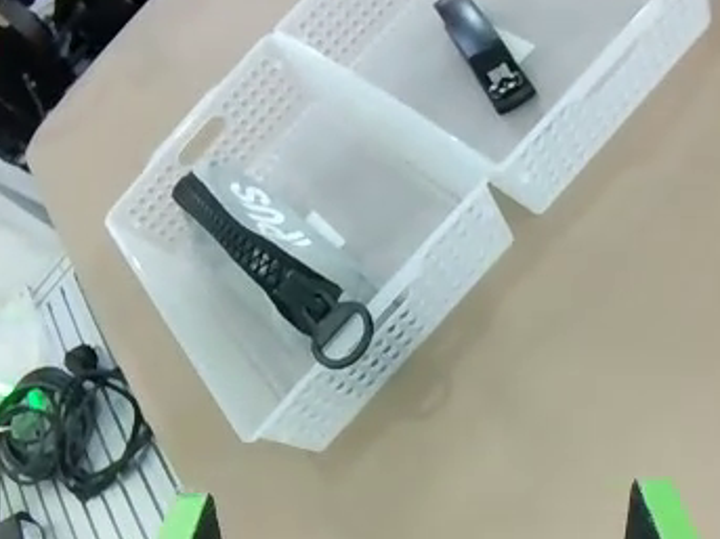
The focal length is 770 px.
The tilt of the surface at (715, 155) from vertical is 90 degrees.
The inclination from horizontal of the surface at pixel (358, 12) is 82 degrees.
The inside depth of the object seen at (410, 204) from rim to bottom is 7 centimetres.
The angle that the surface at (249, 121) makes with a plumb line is 8 degrees.
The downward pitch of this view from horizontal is 47 degrees.
